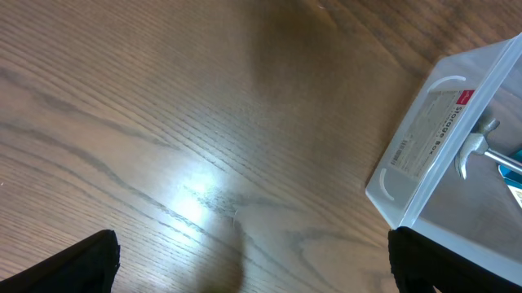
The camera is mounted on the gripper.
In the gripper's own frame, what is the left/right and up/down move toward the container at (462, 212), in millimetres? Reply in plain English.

To center the container at (462, 212) on the tool axis, the gripper moves 230 millimetres to the right and 127 millimetres down.

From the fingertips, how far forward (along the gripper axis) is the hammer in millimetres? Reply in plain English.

The remaining forward travel before the fingers are even with the hammer is 175 millimetres.

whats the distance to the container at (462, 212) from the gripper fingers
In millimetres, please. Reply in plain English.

Measured from the fingertips, the container is 312 millimetres away.

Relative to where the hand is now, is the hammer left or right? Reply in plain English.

To bring the tool in line with the hammer, nudge it right.

